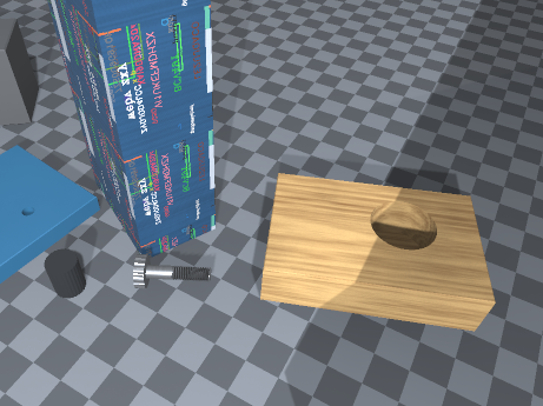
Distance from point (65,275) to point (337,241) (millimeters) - 147 millimeters
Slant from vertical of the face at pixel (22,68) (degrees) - 0 degrees
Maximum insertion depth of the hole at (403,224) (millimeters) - 26 millimeters
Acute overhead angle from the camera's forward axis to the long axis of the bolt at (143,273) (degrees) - 86 degrees
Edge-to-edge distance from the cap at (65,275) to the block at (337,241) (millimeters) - 100 millimeters
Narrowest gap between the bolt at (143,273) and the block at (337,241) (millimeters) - 29 millimeters
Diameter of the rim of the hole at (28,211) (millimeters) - 8 millimeters
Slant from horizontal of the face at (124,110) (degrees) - 90 degrees
